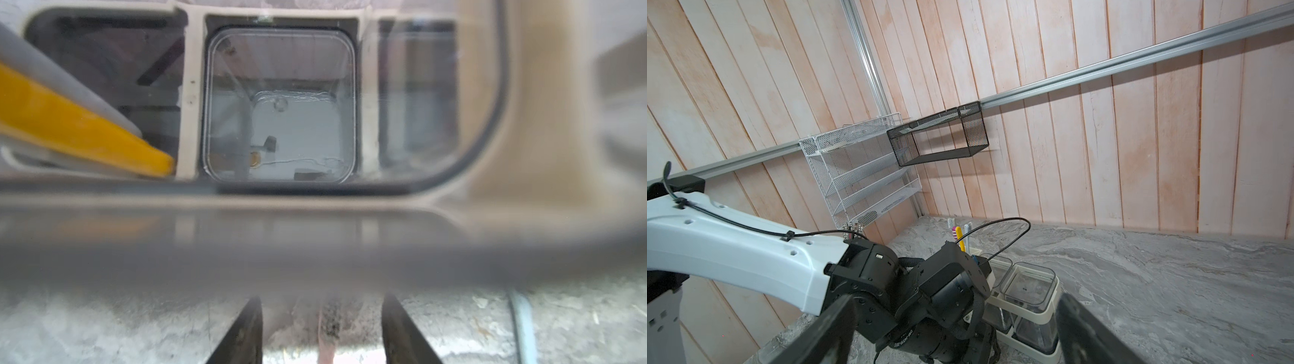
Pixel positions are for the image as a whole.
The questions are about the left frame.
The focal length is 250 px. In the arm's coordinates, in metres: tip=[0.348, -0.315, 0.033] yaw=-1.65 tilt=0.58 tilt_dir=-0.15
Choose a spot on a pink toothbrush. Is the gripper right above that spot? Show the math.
Pink toothbrush: pixel (324, 354)
Spot straight below the gripper: (319, 284)
Offset right in the image ≈ 0.002 m
Offset up in the image ≈ -0.028 m
Image right, in the arm's axes = (cos(yaw), sin(yaw)) = (cos(-1.65), sin(-1.65)) = (-0.079, -0.997)
Image up, in the arm's axes = (-sin(yaw), cos(yaw)) = (0.997, -0.079)
Move = offset right × image right + offset up × image up = 0.002 × (-0.079, -0.997) + (-0.028) × (0.997, -0.079) = (-0.028, 0.000) m
Goal = tip + move = (0.348, -0.315) + (-0.028, 0.000) = (0.320, -0.315) m
Length of the move = √((-0.028)² + 0.000²) = 0.028 m
Lined up (within 0.02 m)? 0.028 ≥ 0.02, so no
